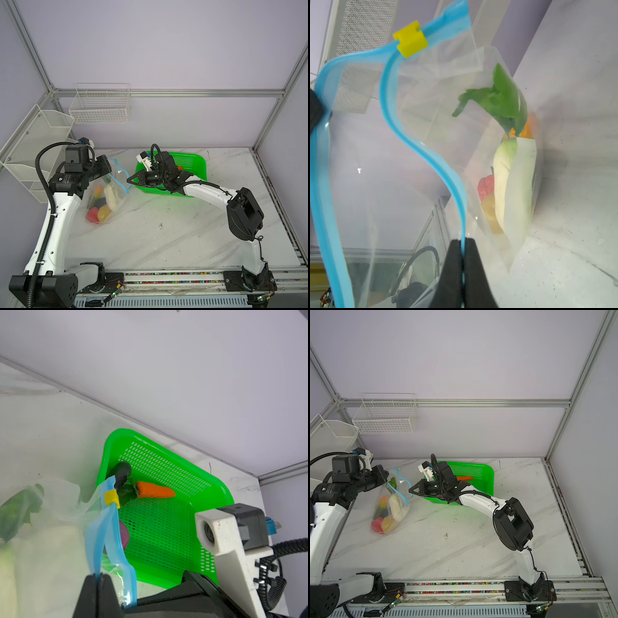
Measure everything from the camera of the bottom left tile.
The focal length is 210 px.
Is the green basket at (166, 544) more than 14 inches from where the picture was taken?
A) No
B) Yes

B

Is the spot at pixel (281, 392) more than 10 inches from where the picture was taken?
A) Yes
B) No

A

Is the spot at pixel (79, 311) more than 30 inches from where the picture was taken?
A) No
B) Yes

A

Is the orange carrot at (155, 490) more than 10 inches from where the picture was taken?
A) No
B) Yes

B

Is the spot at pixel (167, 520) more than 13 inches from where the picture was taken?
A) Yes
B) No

A

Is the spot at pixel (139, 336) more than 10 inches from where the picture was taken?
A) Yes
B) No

A

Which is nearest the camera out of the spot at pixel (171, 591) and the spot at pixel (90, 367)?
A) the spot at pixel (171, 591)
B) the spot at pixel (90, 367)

A

